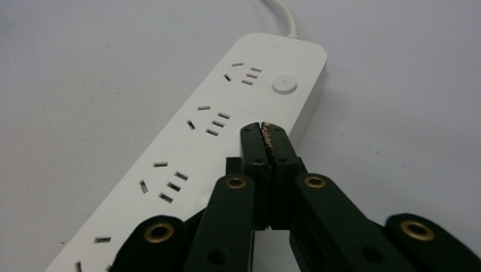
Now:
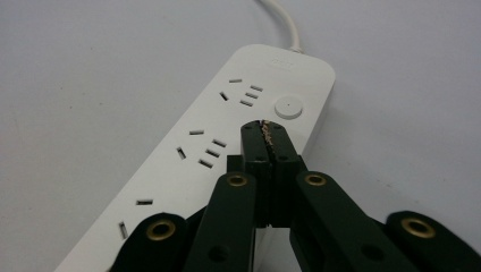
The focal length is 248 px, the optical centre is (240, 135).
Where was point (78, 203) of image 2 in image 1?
[103, 175]
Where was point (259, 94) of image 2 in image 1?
[258, 74]
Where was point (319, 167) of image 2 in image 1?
[315, 138]
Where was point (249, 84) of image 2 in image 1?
[249, 67]
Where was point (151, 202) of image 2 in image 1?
[166, 165]
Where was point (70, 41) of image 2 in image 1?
[88, 40]
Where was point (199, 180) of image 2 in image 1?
[206, 146]
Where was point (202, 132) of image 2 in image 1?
[209, 107]
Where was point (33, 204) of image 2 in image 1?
[64, 177]
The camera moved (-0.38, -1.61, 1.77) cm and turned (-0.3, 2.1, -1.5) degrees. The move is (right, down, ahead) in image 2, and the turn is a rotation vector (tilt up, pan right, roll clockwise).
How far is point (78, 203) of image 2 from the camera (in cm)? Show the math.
Match in image 1: (103, 175)
Lens distortion: small
With the camera's turn undone = (103, 175) rotated by (0.3, -2.1, 1.5) degrees = (90, 171)
Parallax in y = 171 − 203 = -32 px
Pixels from centre = 171 − 135 = 36 px
Depth = (focal length × move down − pixels from centre × move ahead) ÷ parallax = (248 × (-1.61) − 36 × 1.77) ÷ (-32) = (-399.28 − 63.72) ÷ (-32) = -463 ÷ (-32) = 14.5 cm
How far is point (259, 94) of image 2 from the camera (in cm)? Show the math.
Match in image 1: (258, 74)
Lens distortion: small
With the camera's turn undone = (258, 74) rotated by (0.3, -2.1, 1.5) degrees = (251, 73)
Parallax in y = 73 − 94 = -21 px
Pixels from centre = 73 − 135 = -62 px
Depth = (focal length × move down − pixels from centre × move ahead) ÷ parallax = (248 × (-1.61) − (-62) × 1.77) ÷ (-21) = (-399.28 − (-109.74)) ÷ (-21) = -289.54 ÷ (-21) = 13.8 cm
